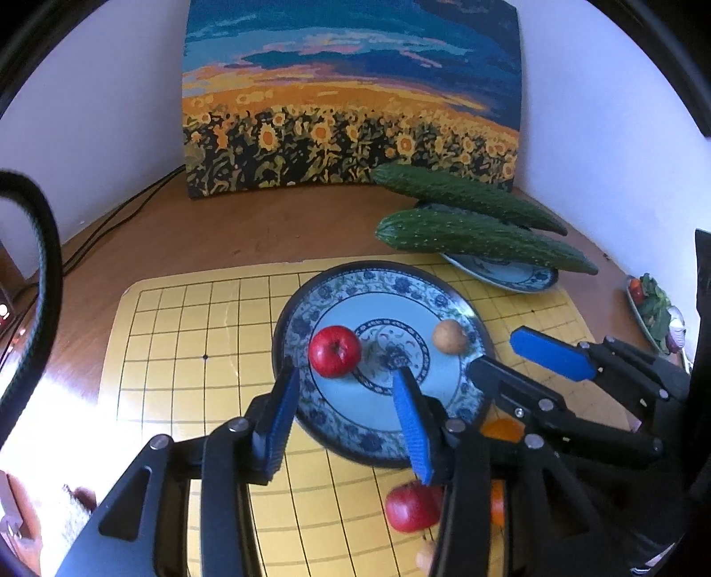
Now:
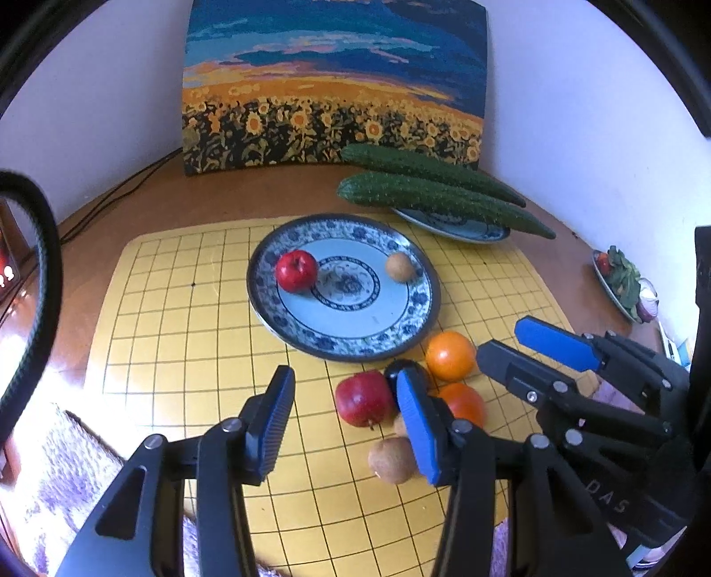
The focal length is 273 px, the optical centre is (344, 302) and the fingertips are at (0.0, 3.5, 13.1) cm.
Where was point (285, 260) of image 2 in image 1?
[321, 341]
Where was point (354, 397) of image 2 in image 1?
[407, 509]
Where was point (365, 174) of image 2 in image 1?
[410, 212]
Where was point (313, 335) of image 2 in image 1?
[357, 431]
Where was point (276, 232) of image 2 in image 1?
[304, 289]
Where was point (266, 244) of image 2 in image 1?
[292, 308]
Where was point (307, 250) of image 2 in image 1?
[346, 322]
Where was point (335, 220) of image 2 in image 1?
[373, 269]
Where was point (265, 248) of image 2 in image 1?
[291, 313]
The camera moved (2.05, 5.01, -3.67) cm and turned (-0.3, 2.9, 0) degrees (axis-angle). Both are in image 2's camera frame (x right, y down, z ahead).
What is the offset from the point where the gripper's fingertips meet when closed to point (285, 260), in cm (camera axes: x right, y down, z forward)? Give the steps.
Match in image 1: (321, 341)
Lens distortion: small
With the camera's turn undone = (321, 341) rotated by (0.3, -2.9, 0) degrees = (307, 340)
Shift in y = 340 - 260 = 80 px
Pixels from centre = 340 - 302 = 38 px
Depth = (focal length * move down - pixels from centre * move ahead) / shift = (273 * 5.01 - 38 * (-3.67)) / 80 = (1367.73 - (-139.46)) / 80 = 1507.19 / 80 = 18.8 cm
Right of the camera = (x - centre x) * depth / focal length = (285 - 344) * 18.8 / 273 = -4.1 cm
Down from the camera = (y - centre y) * depth / focal length = (260 - 302) * 18.8 / 273 = -2.9 cm
Offset = (right, down, depth) - fingertips = (-4.1, -2.9, 18.8) - (0.0, 3.5, 13.1) = (-4.1, -6.4, 5.7) cm
Would closing now pinch that exact spot? no
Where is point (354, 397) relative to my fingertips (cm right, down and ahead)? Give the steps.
Match in image 1: (407, 509)
Lens distortion: too large to triangulate
Depth by eye ≈ 13.5 cm
Right of the camera ≈ 0.5 cm
Down from the camera ≈ 4.9 cm
Offset = (right, down, depth) - fingertips = (0.5, 4.9, 13.5) - (0.0, 3.5, 13.1) = (0.5, 1.4, 0.4) cm
Would closing now pinch that exact spot? maybe
